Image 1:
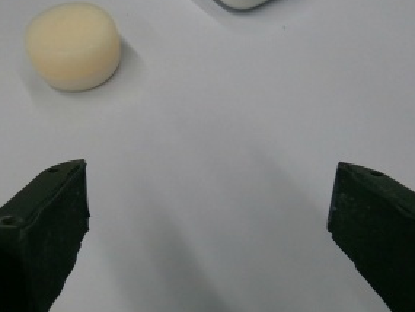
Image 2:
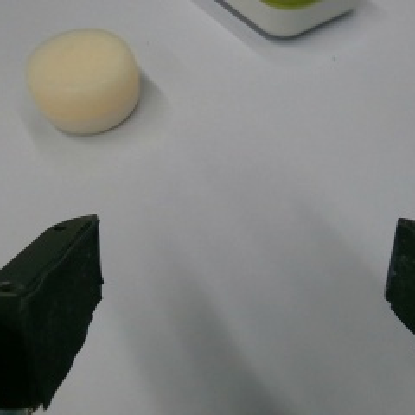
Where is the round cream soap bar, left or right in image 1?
Left.
